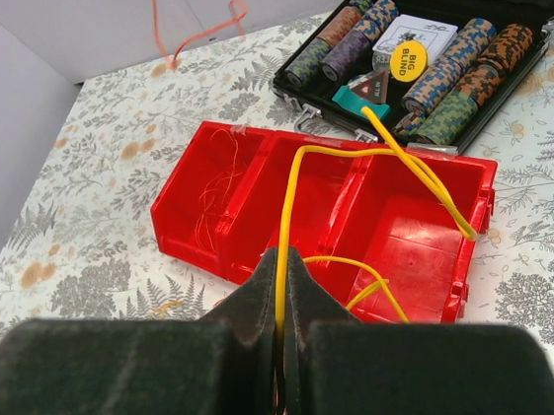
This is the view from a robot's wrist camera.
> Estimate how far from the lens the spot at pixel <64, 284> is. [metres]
0.61 metres
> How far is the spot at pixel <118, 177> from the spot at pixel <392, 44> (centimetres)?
49 centimetres
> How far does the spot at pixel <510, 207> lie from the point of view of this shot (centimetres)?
38 centimetres
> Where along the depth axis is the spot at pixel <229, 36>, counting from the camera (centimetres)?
75 centimetres
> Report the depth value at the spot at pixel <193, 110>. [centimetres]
68 centimetres
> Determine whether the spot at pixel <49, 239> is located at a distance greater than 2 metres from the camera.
No
